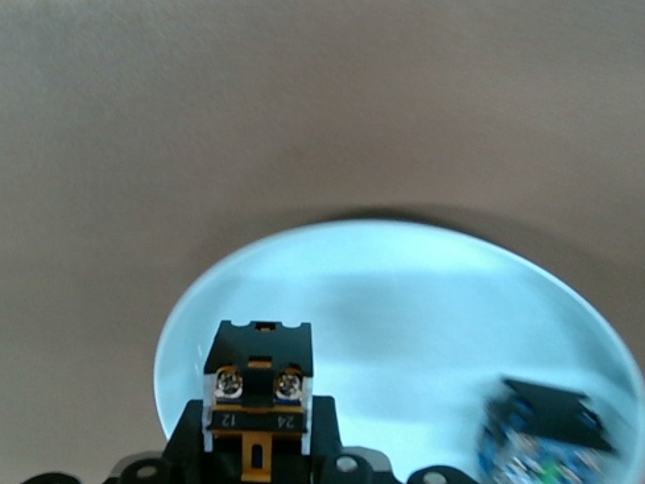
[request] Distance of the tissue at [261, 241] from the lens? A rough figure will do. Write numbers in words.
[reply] not visible
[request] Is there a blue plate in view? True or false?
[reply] true
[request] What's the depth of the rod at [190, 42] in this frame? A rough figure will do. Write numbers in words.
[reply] rod not found
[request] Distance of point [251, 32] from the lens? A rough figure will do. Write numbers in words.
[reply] sixteen centimetres
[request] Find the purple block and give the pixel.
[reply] can't see any purple block
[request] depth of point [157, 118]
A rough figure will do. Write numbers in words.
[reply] seventeen centimetres
